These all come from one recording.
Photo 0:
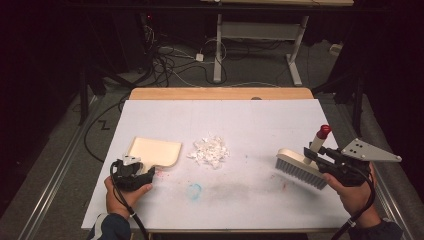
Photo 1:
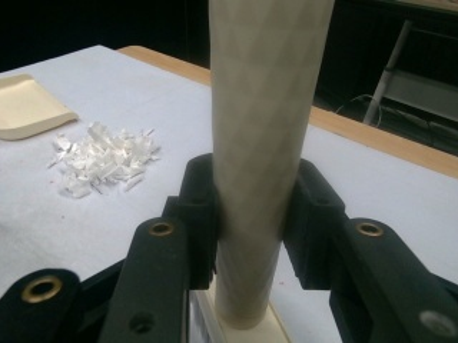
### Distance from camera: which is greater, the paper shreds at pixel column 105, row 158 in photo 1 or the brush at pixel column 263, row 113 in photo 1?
the paper shreds

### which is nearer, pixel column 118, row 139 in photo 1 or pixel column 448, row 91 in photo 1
pixel column 118, row 139 in photo 1

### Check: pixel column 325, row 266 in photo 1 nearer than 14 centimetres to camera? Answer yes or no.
yes

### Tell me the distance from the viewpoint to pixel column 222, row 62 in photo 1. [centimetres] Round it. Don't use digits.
seven centimetres

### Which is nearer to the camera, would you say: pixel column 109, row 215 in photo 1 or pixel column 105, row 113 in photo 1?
pixel column 109, row 215 in photo 1

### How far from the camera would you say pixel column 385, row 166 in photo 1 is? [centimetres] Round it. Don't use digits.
forty centimetres

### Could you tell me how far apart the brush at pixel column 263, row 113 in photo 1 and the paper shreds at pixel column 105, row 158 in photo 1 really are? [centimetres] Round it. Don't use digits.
thirty-two centimetres

